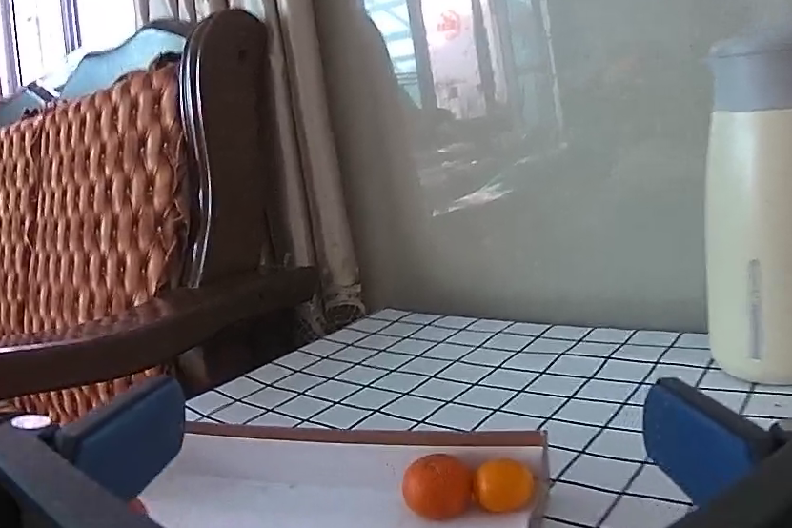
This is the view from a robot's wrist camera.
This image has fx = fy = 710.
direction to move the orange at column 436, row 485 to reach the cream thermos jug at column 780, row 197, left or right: right
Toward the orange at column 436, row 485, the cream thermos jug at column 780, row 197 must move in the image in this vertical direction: down.
